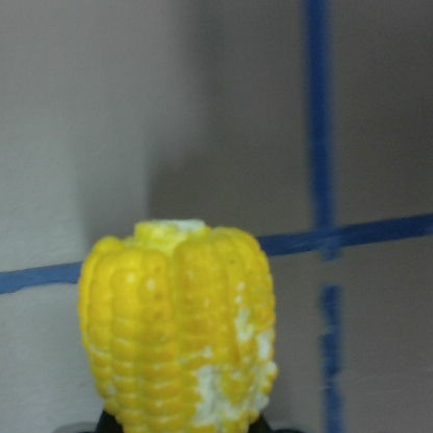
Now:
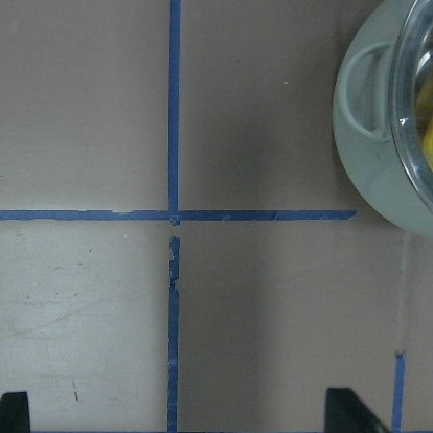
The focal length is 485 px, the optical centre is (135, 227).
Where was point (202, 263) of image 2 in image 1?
[394, 329]
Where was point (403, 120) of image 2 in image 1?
out of view
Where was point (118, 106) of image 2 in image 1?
[179, 10]
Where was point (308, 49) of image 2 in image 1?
out of view
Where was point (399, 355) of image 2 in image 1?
out of view
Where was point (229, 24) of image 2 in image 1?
out of view
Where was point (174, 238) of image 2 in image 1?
[330, 288]
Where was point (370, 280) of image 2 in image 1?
out of view
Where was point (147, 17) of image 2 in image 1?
out of view
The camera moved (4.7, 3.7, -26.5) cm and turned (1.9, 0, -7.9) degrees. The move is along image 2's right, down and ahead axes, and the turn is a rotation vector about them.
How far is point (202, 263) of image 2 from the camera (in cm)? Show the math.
Same point in image 1: (394, 329)
Lens distortion: small
With the camera's turn undone = (394, 329) rotated by (-1.9, 0, 7.9) degrees = (379, 381)
Parallax in x = 379 - 202 = 177 px
Pixels from centre = 379 - 135 = 244 px
Depth = (focal length × move right - pixels from centre × move ahead) / parallax = (485 × 4.7 - 244 × (-26.5)) / 177 = (2279.5 - (-6466)) / 177 = 8745.5 / 177 = 49.4 cm
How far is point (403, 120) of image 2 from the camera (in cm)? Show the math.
Same point in image 1: out of view, so can't triangulate
Depth by eye ≈ 34.6 cm
